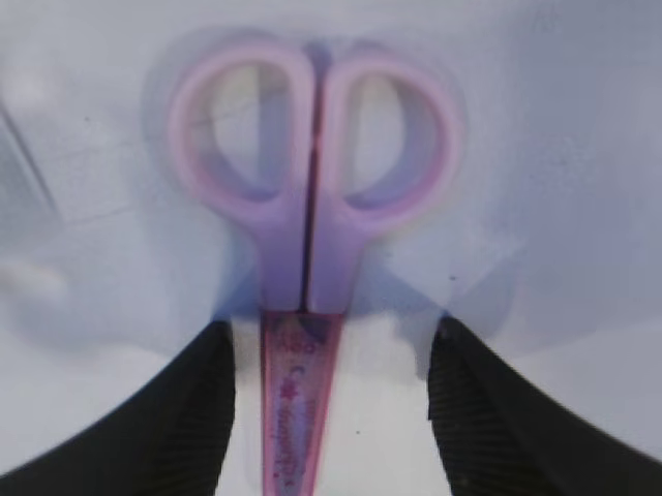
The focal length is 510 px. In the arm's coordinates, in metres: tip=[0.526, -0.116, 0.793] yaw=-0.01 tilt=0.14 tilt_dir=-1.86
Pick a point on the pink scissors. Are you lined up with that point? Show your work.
Pink scissors: at (309, 258)
Going straight down, the gripper lands at: (328, 334)
Gap right in the image ≈ -0.003 m
Gap up in the image ≈ 0.025 m
Image right, in the arm's axes = (cos(yaw), sin(yaw)) = (cos(-0.01), sin(-0.01)) = (1.000, -0.010)
Image up, in the arm's axes = (-sin(yaw), cos(yaw)) = (0.010, 1.000)
Move = gap right × image right + gap up × image up = -0.003 × (1.000, -0.010) + 0.025 × (0.010, 1.000) = (-0.003, 0.025) m
Target = tip + move = (0.526, -0.116) + (-0.003, 0.025) = (0.523, -0.091) m
Length of the move = √((-0.003)² + 0.025²) = 0.025 m
Lined up (within 0.02 m)? 0.025 ≥ 0.02, so no
